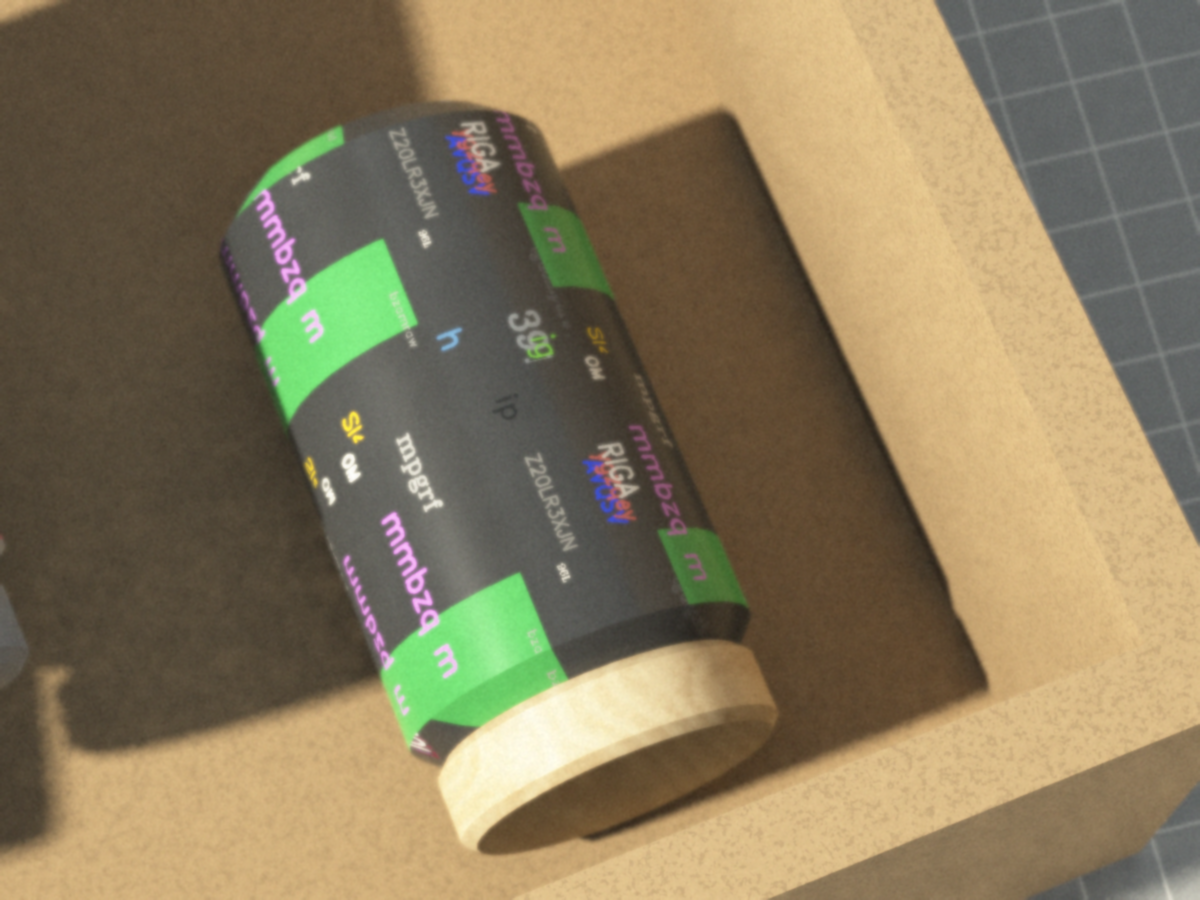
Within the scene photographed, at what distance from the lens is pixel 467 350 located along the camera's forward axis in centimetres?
51.2

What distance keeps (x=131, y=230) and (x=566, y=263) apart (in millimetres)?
105

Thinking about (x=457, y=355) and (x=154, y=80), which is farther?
(x=154, y=80)

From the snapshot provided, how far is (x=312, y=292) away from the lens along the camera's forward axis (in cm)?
52.3

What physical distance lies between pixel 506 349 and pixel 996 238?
0.308 feet

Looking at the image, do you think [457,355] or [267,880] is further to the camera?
[267,880]

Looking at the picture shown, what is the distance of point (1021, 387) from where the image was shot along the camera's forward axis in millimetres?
453

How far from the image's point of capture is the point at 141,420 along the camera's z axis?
0.576 metres

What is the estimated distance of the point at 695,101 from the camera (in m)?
0.596

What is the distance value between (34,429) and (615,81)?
0.432 feet

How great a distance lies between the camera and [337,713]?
558mm

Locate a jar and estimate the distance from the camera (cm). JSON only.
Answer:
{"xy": [494, 474], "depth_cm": 50.5}

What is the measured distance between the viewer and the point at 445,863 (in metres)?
0.549

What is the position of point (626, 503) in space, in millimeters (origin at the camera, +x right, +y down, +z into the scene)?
(4, 9, 508)

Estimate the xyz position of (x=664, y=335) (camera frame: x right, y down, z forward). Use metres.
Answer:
(0.012, -0.022, 0.580)

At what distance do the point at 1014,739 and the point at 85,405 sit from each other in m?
0.218

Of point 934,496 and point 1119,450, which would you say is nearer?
point 1119,450

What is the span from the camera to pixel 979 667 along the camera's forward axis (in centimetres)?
55.8
